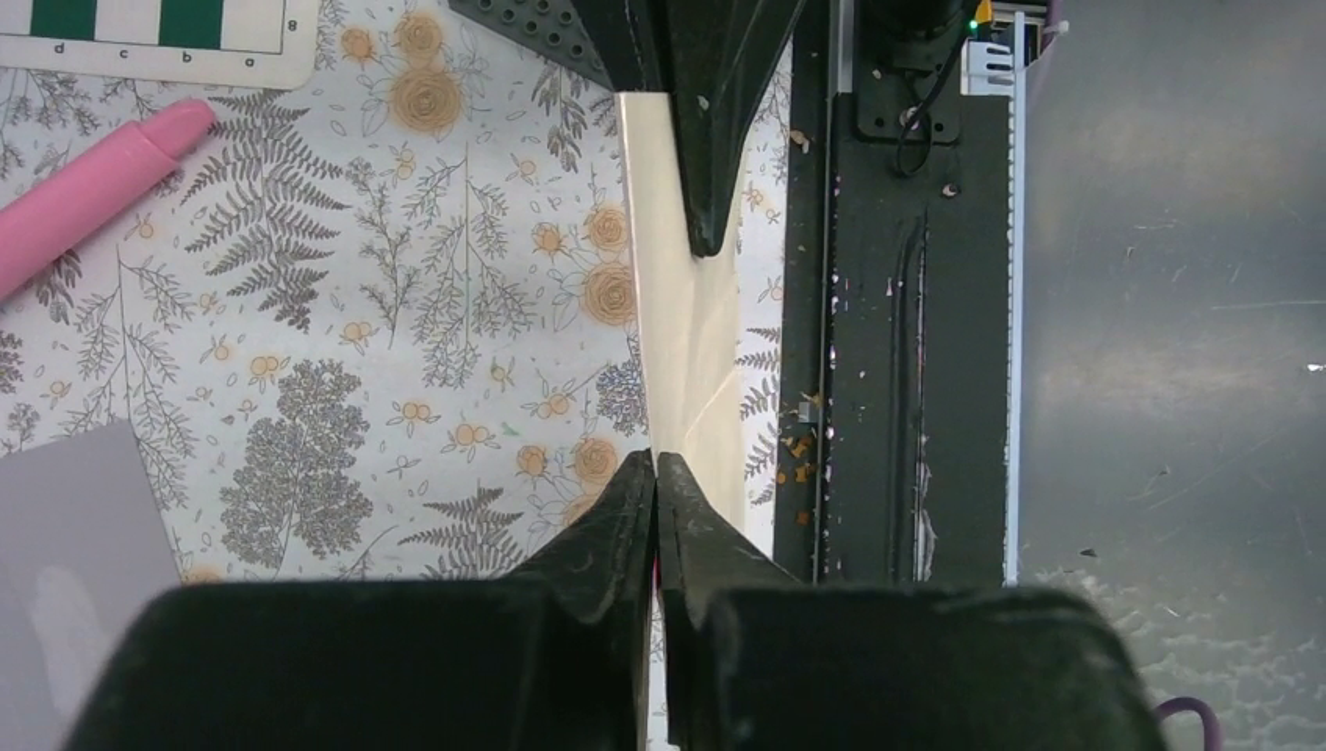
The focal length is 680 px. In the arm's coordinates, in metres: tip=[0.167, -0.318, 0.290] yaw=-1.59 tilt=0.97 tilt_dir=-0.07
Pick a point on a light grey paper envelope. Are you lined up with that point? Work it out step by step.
Light grey paper envelope: at (85, 548)
Where the gripper would land, going straight down: (632, 453)
Error right in the image ~ -0.328 m
Error up in the image ~ -0.058 m
Image right, in the arm's axes = (cos(yaw), sin(yaw)) = (cos(-1.59), sin(-1.59)) = (-0.019, -1.000)
Image up, in the arm's axes = (-sin(yaw), cos(yaw)) = (1.000, -0.019)
Move = error right * image right + error up * image up = -0.328 * (-0.019, -1.000) + (-0.058) * (1.000, -0.019) = (-0.052, 0.329) m
Goal = tip + move = (0.167, -0.318) + (-0.052, 0.329) = (0.115, 0.011) m
Length of the move = sqrt((-0.052)**2 + 0.329**2) = 0.333 m
Lined up (within 0.02 m)? 0.333 >= 0.02, so no
